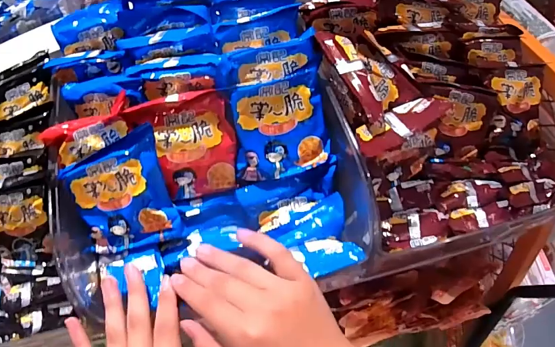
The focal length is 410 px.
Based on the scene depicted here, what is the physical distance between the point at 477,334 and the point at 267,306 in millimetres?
510

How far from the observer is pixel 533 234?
47.0 cm

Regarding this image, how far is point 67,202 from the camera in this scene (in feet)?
1.098

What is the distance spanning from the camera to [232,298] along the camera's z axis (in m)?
0.290

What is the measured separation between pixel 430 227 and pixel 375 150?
103 mm

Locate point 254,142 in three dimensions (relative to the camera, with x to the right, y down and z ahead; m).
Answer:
(-0.019, -0.026, 0.347)

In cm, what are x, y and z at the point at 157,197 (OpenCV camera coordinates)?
(-9.7, 1.8, 32.9)

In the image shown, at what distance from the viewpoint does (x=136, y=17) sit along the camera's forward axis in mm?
362

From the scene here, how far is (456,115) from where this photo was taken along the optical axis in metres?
0.370

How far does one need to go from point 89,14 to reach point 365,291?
46.7 centimetres

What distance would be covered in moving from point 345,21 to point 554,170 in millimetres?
276

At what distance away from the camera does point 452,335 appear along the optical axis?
77.1cm

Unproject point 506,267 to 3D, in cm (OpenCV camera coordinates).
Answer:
(34.7, 12.2, 54.1)

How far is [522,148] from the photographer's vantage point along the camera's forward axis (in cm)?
40.2

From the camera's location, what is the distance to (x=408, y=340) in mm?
787

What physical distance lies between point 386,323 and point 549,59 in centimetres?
38.6

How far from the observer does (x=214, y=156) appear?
35.3 cm
